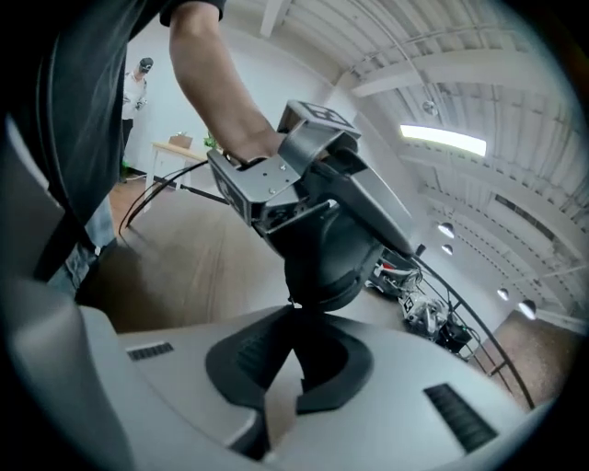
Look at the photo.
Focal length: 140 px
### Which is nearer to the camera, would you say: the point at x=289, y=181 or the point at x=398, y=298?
The point at x=289, y=181.

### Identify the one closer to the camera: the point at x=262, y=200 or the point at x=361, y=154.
The point at x=262, y=200.

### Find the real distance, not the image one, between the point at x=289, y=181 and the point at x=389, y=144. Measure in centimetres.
Approx. 359.0 centimetres.

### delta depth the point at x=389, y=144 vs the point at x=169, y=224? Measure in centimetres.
Approx. 209.1 centimetres.

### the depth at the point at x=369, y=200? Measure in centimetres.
Approx. 10.3 centimetres.

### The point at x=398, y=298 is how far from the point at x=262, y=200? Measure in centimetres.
Approx. 67.4 centimetres.

